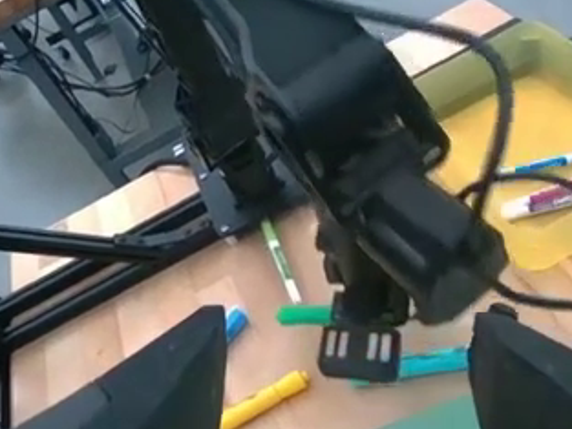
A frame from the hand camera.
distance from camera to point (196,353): 83 millimetres
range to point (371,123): 322 millimetres
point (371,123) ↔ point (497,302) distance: 268 millimetres
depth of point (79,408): 67 millimetres
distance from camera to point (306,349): 550 millimetres
